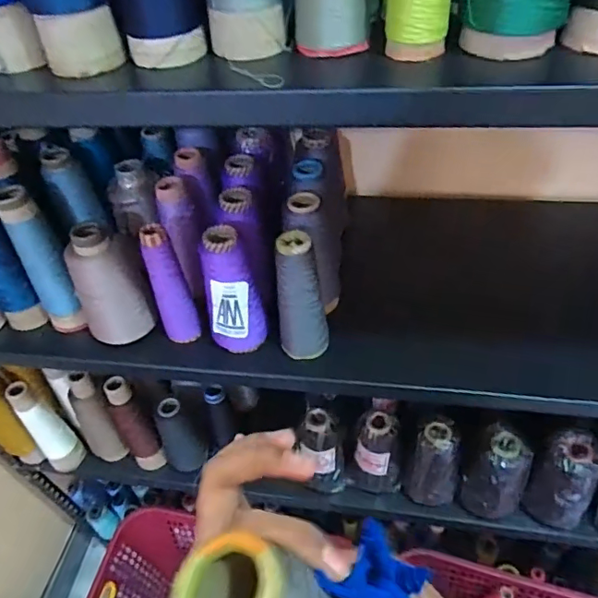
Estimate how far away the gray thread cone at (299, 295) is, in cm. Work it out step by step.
Edges: (294, 230), (307, 359)
Physical size ≈ 15.9 cm
Apparent size = √((307 − 294)² + (359 − 230)²) = 130 px
Focal length ≈ 510 px
Depth = focal length × physical size / apparent size = 510 × 15.9 / 130 = 62.4 cm
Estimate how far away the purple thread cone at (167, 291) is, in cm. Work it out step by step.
Edges: (149, 224), (188, 343)
Physical size ≈ 15.9 cm
Apparent size = √((188 − 149)² + (343 − 224)²) = 125 px
Depth = focal length × physical size / apparent size = 510 × 15.9 / 125 = 64.9 cm
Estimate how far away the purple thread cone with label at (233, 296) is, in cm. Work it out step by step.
Edges: (220, 223), (242, 354)
Physical size ≈ 16.4 cm
Apparent size = √((242 − 220)² + (354 − 223)²) = 133 px
Depth = focal length × physical size / apparent size = 510 × 16.4 / 133 = 62.9 cm
